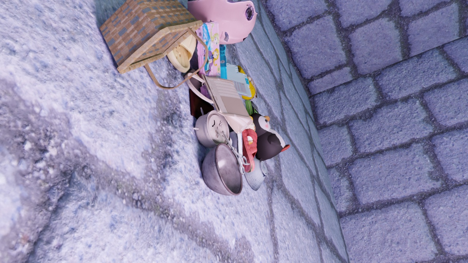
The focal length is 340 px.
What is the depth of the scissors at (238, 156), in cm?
94.6
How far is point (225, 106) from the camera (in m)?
0.902
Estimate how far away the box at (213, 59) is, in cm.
105.2
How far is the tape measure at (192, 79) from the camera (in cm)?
98.9
